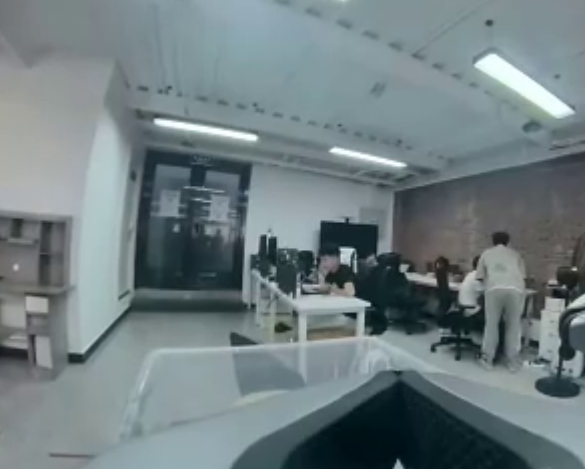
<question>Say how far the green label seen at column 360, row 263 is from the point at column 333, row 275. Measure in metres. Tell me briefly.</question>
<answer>I can't see the green label here.</answer>
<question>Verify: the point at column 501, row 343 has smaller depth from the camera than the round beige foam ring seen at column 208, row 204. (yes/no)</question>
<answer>This image doesn't seem to have a round beige foam ring in it.</answer>
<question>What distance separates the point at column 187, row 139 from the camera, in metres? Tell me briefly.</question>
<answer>4.8 m, roughly.</answer>
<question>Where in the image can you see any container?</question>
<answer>column 235, row 375</answer>
